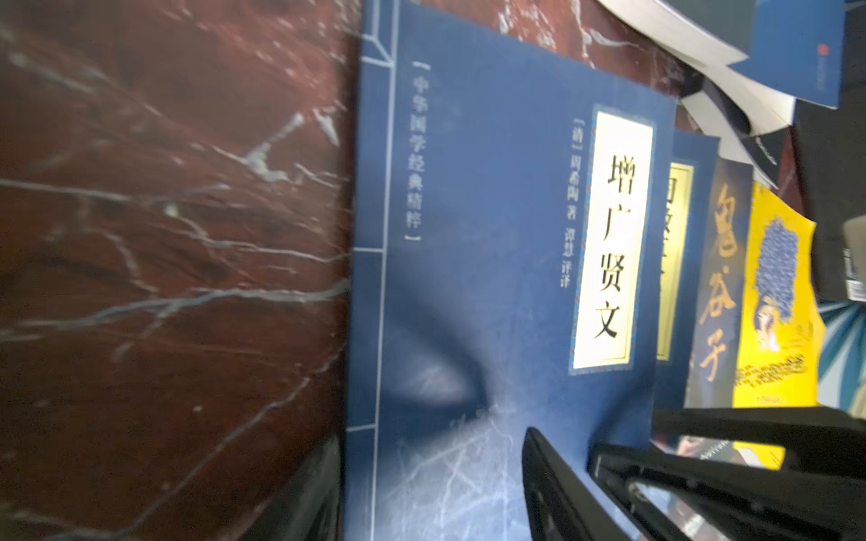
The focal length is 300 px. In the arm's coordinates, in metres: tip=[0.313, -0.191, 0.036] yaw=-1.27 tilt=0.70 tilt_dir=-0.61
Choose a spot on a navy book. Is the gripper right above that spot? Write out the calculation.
Navy book: pixel (492, 280)
Where the gripper would land: (430, 439)
Gap right in the image ≈ 0.023 m
Gap up in the image ≈ 0.046 m
Image right, in the arm's axes = (cos(yaw), sin(yaw)) = (cos(-1.27), sin(-1.27)) = (0.296, -0.955)
Image up, in the arm's axes = (-sin(yaw), cos(yaw)) = (0.955, 0.296)
Move = gap right × image right + gap up × image up = 0.023 × (0.296, -0.955) + 0.046 × (0.955, 0.296) = (0.051, -0.008) m
Goal = tip + move = (0.313, -0.191) + (0.051, -0.008) = (0.364, -0.199) m
Distance to move = √(0.051² + (-0.008)²) = 0.052 m
Lined up (within 0.02 m)? 0.052 ≥ 0.02, so no
